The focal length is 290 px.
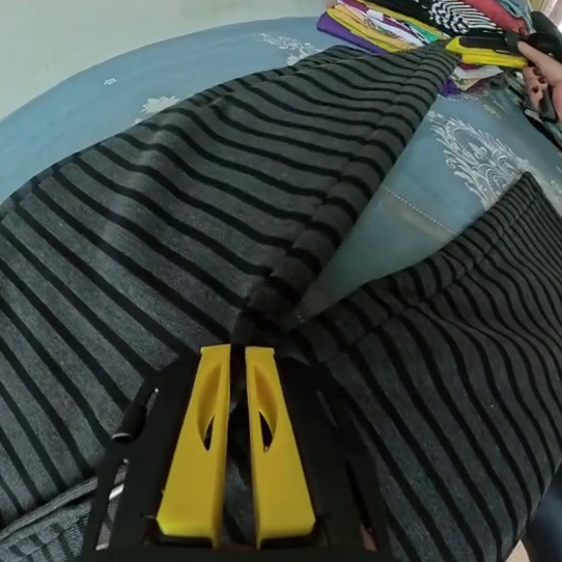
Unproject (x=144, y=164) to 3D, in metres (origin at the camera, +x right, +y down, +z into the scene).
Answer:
(-0.157, -0.151, 0.325)

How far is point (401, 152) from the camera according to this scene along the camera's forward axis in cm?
44.9

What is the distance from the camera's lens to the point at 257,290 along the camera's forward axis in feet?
0.896

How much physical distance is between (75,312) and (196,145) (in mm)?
249

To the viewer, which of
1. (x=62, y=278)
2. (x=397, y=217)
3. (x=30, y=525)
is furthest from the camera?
(x=397, y=217)

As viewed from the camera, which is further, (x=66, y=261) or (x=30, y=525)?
(x=66, y=261)

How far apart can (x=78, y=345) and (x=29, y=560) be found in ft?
0.737

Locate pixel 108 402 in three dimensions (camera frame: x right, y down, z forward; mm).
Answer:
(-146, 98, 202)

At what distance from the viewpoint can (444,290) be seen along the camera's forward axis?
31.4cm

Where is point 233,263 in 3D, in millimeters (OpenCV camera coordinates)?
(-46, -18, 292)

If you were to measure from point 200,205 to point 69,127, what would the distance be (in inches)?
13.93

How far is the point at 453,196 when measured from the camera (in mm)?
430

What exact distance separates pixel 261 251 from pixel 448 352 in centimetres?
21.6

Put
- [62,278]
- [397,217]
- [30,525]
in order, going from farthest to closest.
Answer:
[397,217] → [62,278] → [30,525]

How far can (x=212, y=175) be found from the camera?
0.341 meters

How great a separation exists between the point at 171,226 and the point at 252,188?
0.106 meters

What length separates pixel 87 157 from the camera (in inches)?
12.40

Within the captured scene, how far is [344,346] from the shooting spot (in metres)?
0.258

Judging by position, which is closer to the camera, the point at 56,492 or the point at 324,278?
the point at 56,492

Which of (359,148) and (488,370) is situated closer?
(488,370)

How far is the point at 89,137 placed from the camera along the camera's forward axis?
0.396 metres

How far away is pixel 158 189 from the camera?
318 mm

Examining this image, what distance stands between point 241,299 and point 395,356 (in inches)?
6.07
